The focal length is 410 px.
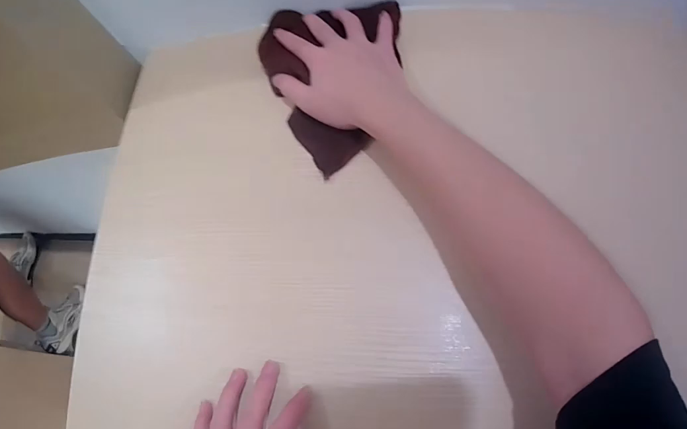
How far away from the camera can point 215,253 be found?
32.1 centimetres

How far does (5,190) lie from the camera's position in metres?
1.084

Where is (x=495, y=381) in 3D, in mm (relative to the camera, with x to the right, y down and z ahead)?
(114, 114, 258)

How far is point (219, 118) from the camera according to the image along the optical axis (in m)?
0.366

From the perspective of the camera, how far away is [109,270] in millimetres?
326

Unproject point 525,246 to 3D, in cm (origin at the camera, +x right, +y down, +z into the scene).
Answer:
(9.6, 1.5, 19.7)

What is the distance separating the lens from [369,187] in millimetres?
324

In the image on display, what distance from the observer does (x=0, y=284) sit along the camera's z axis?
784 millimetres

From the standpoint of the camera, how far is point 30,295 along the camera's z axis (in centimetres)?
95.6

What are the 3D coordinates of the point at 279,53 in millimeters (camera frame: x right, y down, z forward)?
(-56, -154, 366)

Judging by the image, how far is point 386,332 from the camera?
0.939ft

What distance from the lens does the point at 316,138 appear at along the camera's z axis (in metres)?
0.341
